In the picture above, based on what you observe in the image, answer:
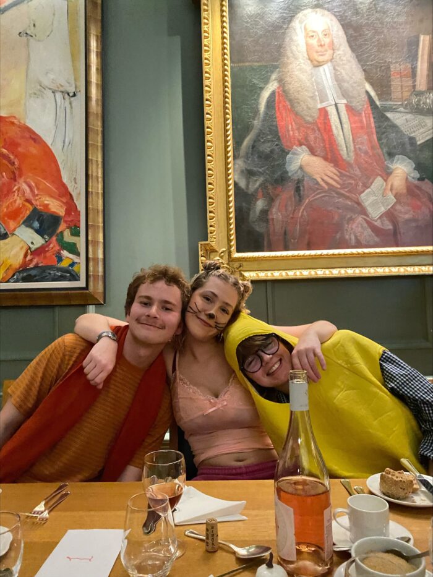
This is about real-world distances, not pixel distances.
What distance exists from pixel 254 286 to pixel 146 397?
39.4 inches

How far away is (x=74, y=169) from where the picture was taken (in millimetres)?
2213

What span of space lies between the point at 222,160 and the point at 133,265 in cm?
73

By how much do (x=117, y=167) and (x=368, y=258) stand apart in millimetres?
1416

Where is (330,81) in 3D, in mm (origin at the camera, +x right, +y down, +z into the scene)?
(592, -1080, 2188)

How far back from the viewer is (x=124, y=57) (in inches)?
91.1

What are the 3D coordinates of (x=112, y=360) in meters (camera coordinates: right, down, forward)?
(-0.33, 0.23, 1.32)

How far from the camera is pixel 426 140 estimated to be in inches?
86.4

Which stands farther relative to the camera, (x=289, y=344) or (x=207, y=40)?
(x=207, y=40)

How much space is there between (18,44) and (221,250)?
155 cm

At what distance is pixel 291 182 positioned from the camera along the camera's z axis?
2.18 meters

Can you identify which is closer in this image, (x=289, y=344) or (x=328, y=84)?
(x=289, y=344)

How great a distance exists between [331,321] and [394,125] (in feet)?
3.55

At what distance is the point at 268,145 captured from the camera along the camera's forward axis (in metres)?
2.19

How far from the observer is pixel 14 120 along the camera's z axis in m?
2.24

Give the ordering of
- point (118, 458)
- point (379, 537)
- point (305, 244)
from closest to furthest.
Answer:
point (379, 537) → point (118, 458) → point (305, 244)

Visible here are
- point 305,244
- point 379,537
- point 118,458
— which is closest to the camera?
point 379,537

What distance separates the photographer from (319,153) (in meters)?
2.18

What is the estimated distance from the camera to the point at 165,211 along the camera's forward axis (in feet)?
7.44

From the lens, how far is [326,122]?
218cm

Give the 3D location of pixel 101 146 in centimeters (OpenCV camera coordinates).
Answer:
(-61, -75, 224)

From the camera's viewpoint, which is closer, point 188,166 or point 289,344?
point 289,344

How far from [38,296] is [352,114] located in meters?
1.89
